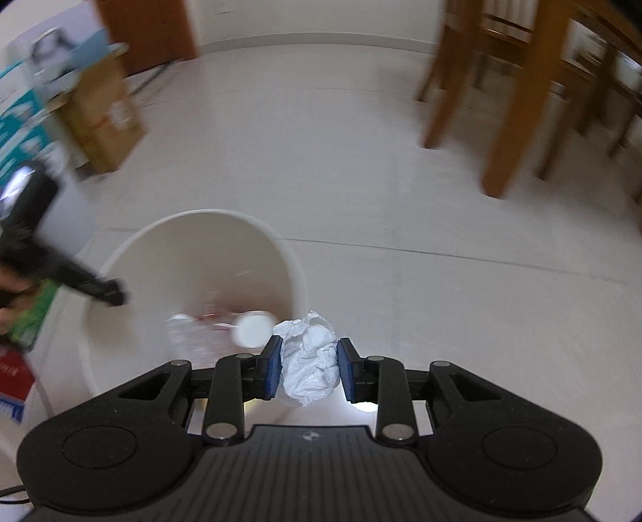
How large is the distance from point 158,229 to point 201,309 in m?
0.145

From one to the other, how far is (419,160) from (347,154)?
0.626 ft

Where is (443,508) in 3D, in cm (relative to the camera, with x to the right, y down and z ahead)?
(2.1, 3.8, 3.3)

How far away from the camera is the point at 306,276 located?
0.555m

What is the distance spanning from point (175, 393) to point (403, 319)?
18.57 inches

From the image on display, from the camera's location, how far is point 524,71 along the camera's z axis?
1.198ft

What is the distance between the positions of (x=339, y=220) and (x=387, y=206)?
0.113 meters

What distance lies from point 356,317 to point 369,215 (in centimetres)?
22.5

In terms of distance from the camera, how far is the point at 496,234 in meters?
0.566

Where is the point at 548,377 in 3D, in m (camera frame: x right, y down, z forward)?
(0.454, 0.197, 0.403)

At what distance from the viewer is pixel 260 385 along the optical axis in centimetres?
9.7

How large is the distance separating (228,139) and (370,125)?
42.2cm

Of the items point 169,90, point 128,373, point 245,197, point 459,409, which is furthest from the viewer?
point 169,90

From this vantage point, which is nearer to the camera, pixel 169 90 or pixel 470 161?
pixel 470 161

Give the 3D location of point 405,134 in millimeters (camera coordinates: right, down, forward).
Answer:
(279, -401, 764)

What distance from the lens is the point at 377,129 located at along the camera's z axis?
0.779m

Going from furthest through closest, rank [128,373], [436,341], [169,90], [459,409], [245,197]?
[169,90] > [245,197] > [436,341] > [128,373] > [459,409]

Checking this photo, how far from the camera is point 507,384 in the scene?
412 millimetres

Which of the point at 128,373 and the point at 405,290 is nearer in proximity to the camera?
the point at 128,373

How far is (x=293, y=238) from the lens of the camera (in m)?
0.587

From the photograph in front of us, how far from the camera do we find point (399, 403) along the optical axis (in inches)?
2.69

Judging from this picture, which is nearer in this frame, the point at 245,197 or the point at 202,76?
the point at 245,197

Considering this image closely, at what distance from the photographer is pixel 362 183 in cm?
65.6
